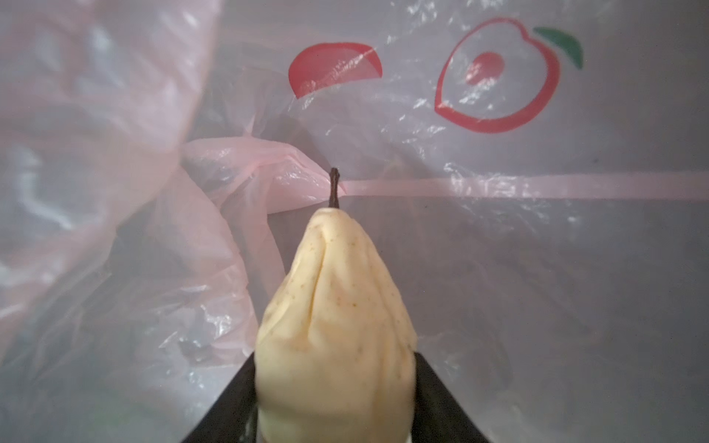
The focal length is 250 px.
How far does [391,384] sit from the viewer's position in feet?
0.239

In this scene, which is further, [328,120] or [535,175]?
[328,120]

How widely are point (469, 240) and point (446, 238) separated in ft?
0.042

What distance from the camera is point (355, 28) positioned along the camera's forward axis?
0.169m

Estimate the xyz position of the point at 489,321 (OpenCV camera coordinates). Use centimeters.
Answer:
(8.6, 5.4, 14.3)

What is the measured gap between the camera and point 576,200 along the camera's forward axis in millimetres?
133

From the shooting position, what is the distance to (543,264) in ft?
0.447

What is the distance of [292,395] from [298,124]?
0.157 metres

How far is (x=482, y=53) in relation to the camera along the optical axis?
5.80 inches

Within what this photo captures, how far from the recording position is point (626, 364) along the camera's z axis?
0.413 ft

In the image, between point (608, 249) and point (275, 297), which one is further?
point (608, 249)

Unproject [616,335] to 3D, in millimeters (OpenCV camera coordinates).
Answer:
(141, 54, 127)

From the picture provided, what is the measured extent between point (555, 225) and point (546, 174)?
0.027m

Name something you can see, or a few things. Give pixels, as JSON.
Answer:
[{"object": "beige pear", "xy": [338, 306]}]

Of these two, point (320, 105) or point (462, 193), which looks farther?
point (320, 105)

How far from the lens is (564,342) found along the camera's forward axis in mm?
133

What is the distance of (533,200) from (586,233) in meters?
0.029

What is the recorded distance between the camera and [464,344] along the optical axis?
0.147 m
